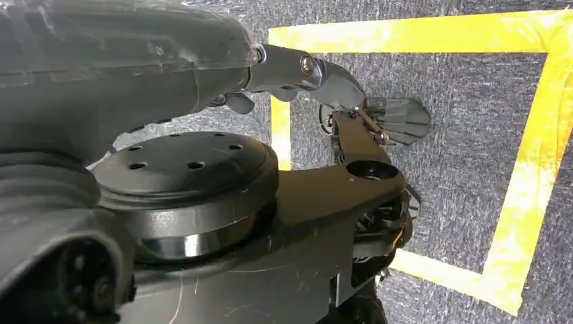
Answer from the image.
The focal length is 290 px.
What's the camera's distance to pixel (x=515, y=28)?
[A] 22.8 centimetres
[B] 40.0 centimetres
B
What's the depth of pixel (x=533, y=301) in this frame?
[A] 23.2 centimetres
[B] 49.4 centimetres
B
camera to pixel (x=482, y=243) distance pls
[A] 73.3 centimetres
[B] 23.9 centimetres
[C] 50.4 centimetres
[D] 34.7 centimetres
C
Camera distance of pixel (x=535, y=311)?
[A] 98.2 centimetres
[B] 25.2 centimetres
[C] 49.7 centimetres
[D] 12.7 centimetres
C
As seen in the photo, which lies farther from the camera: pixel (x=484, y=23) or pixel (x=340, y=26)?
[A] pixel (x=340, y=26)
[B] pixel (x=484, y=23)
A
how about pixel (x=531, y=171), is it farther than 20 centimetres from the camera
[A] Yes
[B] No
A
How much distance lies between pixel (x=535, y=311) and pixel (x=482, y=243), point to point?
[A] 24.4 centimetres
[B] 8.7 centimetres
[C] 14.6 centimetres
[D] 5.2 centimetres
C
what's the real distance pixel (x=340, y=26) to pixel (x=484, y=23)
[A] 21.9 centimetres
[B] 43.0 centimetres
A
